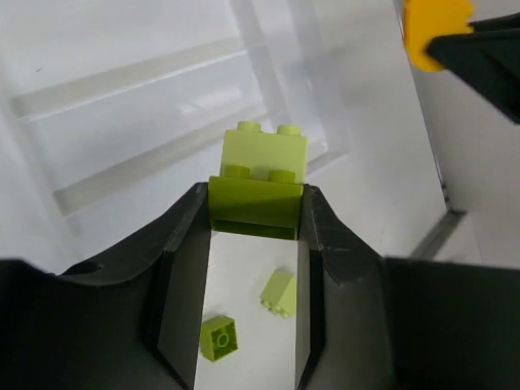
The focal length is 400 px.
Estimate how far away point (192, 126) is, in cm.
41.8
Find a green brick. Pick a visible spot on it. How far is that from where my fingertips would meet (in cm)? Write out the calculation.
Where the fingertips would meet: at (247, 194), depth ~ 14.9 cm
Green brick: at (218, 341), depth ~ 40.4 cm
Forward = object depth - fingertip depth = 40.4 - 14.9 = 25.5 cm
Right of the fingertips ~ -3.9 cm
Down from the fingertips ~ 17.6 cm
Straight-line distance = sqrt(forward**2 + right**2 + down**2) = sqrt(25.5**2 + (-3.9)**2 + 17.6**2) = 31.2 cm
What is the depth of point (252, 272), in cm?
46.2
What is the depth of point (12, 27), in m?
0.314
